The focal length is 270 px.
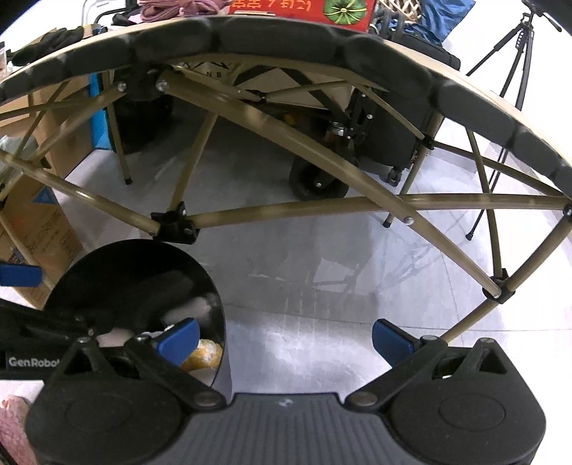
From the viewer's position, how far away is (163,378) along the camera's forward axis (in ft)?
0.202

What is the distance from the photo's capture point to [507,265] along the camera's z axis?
0.766 meters

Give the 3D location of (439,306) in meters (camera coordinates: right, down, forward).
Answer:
(0.402, 0.126, 0.615)

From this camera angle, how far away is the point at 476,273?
230 millimetres

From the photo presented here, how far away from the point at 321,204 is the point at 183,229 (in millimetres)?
133

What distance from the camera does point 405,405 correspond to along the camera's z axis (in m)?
0.050

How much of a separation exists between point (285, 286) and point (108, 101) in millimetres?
505

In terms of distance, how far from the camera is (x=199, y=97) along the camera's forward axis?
5.20 inches

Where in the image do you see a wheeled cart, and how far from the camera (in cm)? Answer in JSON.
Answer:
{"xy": [317, 182], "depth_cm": 69.3}

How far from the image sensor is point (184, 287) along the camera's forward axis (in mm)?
323

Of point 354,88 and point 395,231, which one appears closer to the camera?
point 354,88

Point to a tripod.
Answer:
(522, 78)

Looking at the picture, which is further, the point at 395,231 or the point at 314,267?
the point at 395,231

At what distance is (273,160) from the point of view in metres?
0.888

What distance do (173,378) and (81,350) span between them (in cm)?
4.0

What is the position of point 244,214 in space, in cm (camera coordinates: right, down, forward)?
(-3.8, -3.9, 23.1)

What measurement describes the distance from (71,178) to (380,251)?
110.6 centimetres

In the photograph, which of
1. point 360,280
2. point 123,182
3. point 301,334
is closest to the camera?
point 301,334

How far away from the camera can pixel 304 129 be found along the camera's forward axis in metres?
1.048
